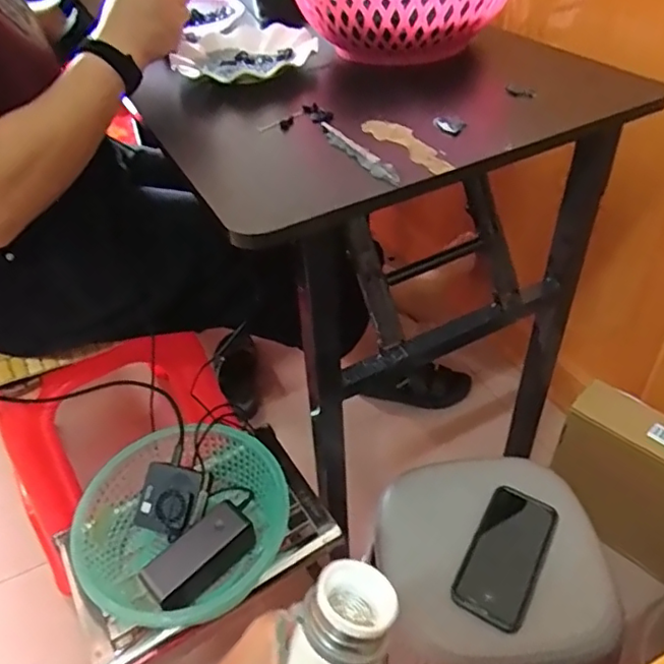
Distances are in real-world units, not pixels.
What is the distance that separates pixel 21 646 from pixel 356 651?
1034 mm

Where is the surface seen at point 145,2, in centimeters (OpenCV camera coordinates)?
(-20.2, -35.8, 62.3)

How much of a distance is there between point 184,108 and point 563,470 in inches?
31.39

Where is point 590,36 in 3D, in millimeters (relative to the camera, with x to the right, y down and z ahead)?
(696, -799, 1604)

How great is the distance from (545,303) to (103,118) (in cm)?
58.6

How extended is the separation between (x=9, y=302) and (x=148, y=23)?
0.43 metres

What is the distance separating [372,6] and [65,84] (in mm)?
341

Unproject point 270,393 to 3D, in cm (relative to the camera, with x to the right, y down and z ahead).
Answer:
(-13.6, 13.5, 132.7)

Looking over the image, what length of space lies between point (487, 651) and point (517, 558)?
0.11 metres

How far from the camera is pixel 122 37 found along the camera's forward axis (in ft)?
1.99

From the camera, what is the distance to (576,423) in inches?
37.54

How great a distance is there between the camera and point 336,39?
71.6cm

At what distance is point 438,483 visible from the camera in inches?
32.12

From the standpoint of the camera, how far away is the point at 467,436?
1.25 meters

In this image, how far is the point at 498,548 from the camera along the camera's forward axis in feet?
2.41

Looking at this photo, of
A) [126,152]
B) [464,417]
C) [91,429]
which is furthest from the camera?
[91,429]

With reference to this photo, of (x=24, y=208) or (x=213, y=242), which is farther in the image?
(x=213, y=242)

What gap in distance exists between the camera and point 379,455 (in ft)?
4.42

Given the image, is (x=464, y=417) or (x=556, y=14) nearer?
(x=464, y=417)

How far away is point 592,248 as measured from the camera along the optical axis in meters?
1.00

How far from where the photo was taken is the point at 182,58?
0.76 meters

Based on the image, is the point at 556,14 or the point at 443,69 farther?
the point at 556,14

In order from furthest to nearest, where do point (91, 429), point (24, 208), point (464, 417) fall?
point (91, 429) → point (464, 417) → point (24, 208)
